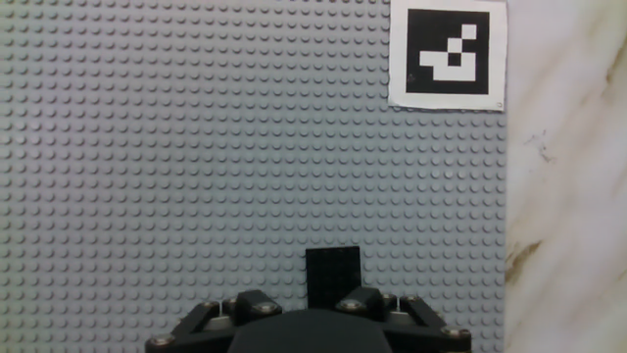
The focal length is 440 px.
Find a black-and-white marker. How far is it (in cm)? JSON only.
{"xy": [447, 32], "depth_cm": 26.7}
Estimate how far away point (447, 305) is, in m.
0.27
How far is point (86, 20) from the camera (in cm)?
25.4
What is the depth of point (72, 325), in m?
0.25
